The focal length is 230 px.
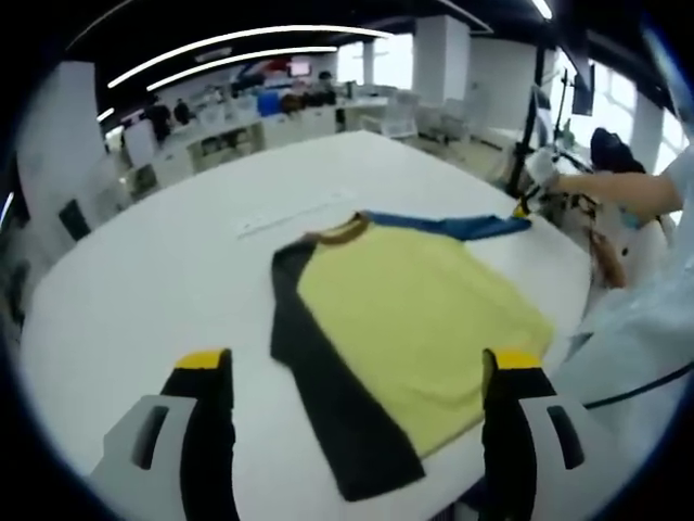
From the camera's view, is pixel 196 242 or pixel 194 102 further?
pixel 194 102

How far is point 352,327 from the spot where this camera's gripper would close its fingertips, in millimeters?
180

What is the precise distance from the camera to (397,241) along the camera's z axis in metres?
0.42

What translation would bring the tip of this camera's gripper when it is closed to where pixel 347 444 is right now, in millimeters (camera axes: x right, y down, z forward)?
(-6, 150, 58)

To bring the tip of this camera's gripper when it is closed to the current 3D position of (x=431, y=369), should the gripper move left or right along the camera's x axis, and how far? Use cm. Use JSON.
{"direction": "right", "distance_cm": 9.5}

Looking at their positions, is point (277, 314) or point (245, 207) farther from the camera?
point (245, 207)

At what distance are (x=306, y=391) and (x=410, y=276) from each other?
233 millimetres

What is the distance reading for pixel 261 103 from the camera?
1.81 metres

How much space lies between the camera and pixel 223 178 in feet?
2.29

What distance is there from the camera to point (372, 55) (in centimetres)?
403.0

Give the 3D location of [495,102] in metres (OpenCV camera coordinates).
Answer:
(2.647, -2.887, 3.076)

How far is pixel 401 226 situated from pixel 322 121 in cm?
215.6

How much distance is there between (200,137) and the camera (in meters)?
1.57

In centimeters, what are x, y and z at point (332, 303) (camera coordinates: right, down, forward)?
(-3.4, 7.0, 32.6)

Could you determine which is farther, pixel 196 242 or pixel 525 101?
pixel 525 101

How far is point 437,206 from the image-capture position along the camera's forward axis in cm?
52.8

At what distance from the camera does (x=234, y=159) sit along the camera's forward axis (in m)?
2.97

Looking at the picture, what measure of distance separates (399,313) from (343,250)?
0.15 meters

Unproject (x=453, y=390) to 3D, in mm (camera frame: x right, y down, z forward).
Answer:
(117, 163, 224)

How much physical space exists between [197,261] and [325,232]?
0.28 meters

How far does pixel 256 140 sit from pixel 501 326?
2.76 metres

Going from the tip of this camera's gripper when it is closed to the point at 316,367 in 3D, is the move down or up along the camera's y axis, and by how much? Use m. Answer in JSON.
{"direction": "down", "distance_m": 0.081}

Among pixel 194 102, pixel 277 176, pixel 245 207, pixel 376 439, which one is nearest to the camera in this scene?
pixel 376 439

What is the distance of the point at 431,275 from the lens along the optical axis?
36.4cm

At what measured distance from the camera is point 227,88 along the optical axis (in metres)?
3.67

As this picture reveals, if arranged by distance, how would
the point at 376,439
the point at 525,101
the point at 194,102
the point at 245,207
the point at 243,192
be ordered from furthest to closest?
the point at 194,102 > the point at 525,101 > the point at 243,192 > the point at 245,207 > the point at 376,439

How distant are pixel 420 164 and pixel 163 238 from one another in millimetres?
835
